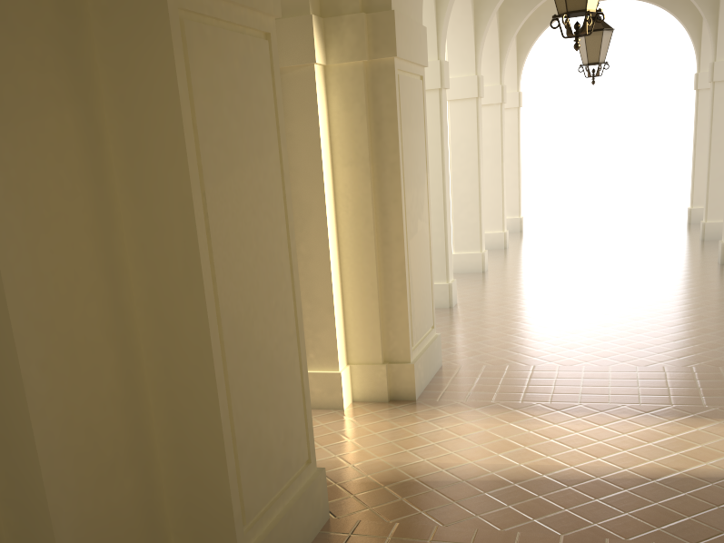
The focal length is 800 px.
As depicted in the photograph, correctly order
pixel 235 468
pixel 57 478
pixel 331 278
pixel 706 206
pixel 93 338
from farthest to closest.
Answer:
pixel 706 206 > pixel 331 278 > pixel 235 468 > pixel 93 338 > pixel 57 478

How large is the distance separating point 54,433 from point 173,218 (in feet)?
4.27

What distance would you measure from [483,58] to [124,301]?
1760 centimetres

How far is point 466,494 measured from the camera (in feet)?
20.5

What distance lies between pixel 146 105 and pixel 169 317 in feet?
3.65

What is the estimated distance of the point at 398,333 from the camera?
28.9 feet

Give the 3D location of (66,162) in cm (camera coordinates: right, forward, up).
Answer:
(-145, 399, 53)

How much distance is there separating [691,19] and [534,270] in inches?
390

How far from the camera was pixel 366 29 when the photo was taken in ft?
27.4

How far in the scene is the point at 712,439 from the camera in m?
7.07

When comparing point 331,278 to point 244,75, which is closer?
point 244,75

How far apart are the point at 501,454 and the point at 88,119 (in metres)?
4.59

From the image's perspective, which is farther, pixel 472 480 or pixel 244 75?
pixel 472 480

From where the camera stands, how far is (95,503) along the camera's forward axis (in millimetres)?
3993

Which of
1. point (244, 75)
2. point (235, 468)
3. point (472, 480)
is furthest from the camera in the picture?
point (472, 480)

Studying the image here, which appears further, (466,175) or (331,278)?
(466,175)

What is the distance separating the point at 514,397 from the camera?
869 cm

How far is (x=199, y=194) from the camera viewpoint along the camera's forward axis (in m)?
4.34

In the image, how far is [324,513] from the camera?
5873 mm

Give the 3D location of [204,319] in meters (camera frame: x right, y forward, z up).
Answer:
(-0.86, 4.36, -0.26)

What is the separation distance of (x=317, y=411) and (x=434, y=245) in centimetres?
583

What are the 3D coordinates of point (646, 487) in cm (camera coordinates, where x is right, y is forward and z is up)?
(224, 617, -169)

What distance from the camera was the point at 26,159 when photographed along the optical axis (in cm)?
371
